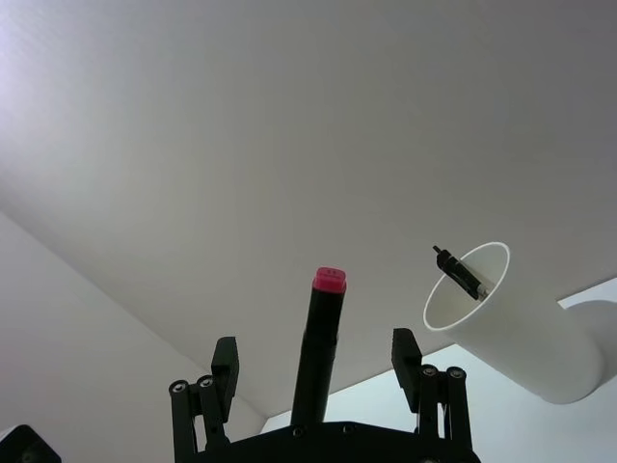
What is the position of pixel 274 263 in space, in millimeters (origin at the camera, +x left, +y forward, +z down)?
(45, 540, 46)

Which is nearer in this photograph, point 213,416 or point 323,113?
point 213,416

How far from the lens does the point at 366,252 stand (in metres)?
0.45

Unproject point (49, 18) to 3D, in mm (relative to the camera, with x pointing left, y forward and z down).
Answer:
(289, 424, -240)

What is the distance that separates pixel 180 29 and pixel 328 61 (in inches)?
6.09

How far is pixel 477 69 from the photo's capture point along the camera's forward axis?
279 millimetres

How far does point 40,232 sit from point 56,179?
258mm

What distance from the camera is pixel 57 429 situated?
696 mm

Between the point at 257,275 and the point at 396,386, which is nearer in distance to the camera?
the point at 396,386

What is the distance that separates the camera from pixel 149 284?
759 mm

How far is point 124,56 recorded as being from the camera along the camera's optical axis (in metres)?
0.42

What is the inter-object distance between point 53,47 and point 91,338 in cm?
58.1

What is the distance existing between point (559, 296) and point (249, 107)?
362 millimetres

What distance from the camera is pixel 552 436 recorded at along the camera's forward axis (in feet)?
0.93

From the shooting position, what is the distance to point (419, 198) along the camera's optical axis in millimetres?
370

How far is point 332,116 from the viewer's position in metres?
0.36

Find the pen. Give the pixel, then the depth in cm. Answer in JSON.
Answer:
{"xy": [323, 329], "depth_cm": 15.9}

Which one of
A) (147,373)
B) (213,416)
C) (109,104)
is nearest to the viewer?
(213,416)
